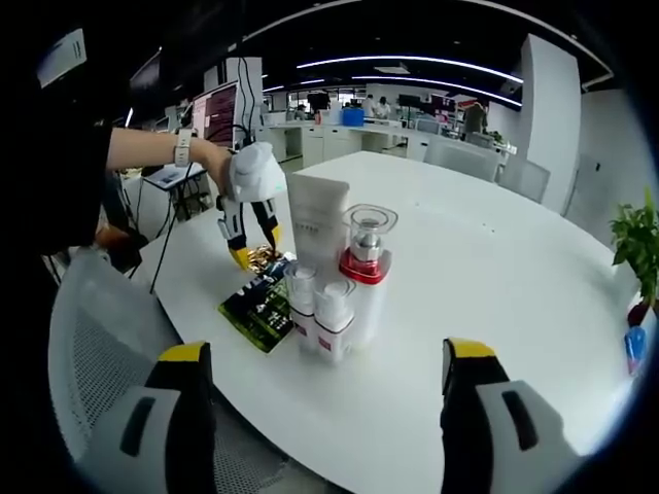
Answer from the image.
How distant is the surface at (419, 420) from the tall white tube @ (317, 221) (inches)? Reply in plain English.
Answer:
8.8 inches
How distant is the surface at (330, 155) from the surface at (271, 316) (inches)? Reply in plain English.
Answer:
109.7 inches
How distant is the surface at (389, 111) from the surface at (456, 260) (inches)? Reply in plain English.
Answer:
210.9 inches
